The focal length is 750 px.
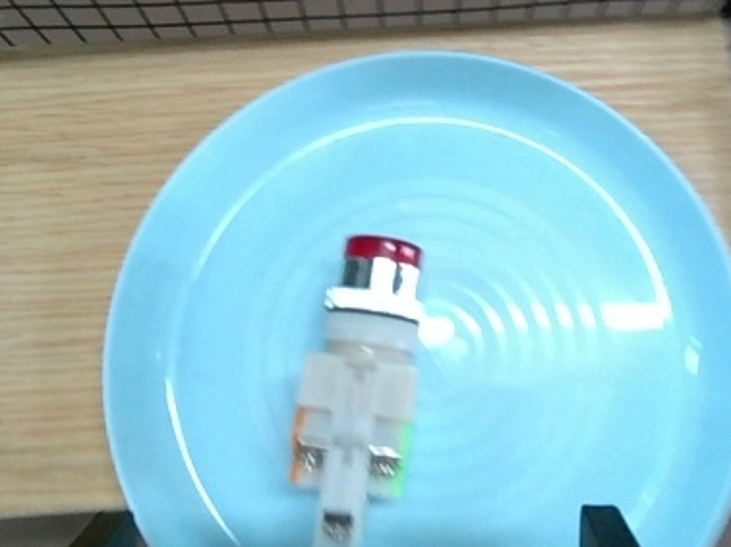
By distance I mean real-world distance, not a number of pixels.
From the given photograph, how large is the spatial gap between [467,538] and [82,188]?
0.176m

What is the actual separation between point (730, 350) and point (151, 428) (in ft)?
0.592

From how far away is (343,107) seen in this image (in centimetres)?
24.5

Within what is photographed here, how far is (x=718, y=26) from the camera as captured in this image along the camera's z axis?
0.297 metres

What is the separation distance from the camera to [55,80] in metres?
0.280

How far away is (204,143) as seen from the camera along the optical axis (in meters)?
0.238

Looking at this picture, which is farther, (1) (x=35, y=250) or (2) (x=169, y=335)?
(1) (x=35, y=250)

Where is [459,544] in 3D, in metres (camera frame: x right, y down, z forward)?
(0.028, 0.081, 0.226)

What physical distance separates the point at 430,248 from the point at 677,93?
0.132 m

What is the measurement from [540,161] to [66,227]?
0.544ft

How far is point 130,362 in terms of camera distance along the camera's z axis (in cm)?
23.0

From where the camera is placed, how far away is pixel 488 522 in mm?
228

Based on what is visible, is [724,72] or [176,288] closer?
[176,288]

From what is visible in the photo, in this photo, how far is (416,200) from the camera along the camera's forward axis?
0.247 meters

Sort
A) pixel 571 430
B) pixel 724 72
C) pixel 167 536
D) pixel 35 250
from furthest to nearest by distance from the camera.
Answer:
1. pixel 724 72
2. pixel 35 250
3. pixel 571 430
4. pixel 167 536

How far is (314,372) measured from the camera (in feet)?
0.731

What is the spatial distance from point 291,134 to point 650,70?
15.6 cm

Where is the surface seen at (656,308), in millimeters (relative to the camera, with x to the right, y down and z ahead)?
(96, 11, 242)

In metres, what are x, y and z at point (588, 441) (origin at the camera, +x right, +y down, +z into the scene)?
(0.070, 0.053, 0.233)

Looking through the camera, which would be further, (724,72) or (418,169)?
(724,72)

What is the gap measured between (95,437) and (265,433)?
62 mm

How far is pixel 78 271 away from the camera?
0.867 feet

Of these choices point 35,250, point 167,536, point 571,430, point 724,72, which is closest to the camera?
point 167,536
